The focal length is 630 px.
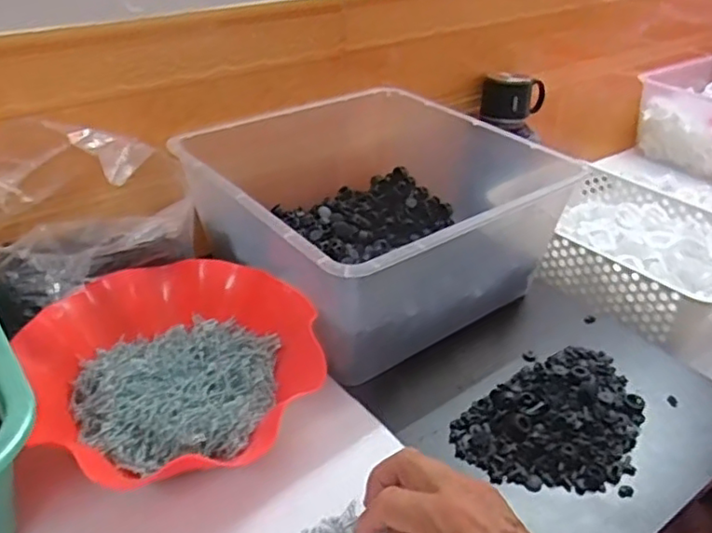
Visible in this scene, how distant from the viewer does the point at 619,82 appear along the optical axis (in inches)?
44.35

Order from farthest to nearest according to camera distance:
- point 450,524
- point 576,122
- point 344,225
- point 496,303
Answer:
point 576,122 → point 344,225 → point 496,303 → point 450,524

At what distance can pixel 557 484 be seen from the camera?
0.464m

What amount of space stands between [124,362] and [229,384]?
87 mm

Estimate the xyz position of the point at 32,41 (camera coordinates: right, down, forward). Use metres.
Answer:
(-0.272, -0.189, 0.530)

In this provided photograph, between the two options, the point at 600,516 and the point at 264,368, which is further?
the point at 264,368

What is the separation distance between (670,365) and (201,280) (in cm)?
42.7

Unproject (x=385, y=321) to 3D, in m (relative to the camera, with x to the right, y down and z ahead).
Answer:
(0.023, 0.044, 0.505)

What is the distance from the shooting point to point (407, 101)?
2.411 feet

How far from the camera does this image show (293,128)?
72.1cm

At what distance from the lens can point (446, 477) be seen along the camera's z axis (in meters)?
0.378

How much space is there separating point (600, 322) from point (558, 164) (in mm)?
157

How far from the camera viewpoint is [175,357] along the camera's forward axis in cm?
50.9

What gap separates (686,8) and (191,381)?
5.576 feet

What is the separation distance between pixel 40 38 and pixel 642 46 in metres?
1.077

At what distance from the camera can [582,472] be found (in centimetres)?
46.1

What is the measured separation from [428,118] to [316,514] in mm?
463

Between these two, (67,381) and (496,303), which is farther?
(496,303)

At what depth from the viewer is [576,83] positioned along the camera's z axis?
1137mm

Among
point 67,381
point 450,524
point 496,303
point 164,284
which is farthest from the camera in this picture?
point 496,303

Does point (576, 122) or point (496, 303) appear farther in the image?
point (576, 122)

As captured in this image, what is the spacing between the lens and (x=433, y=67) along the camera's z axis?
856 mm

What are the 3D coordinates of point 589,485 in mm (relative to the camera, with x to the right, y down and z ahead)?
(170, 159, 459)
